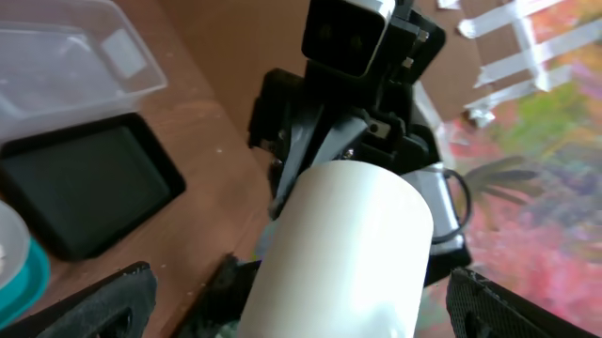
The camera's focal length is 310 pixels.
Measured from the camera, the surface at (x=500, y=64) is 33.2 in away.
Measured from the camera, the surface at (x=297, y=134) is 6.7 in away.
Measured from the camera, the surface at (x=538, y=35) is 31.6 in away.
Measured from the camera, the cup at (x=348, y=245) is 4.3 in away.
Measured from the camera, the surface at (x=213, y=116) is 36.8 in away.
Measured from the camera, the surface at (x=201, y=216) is 27.7 in away.
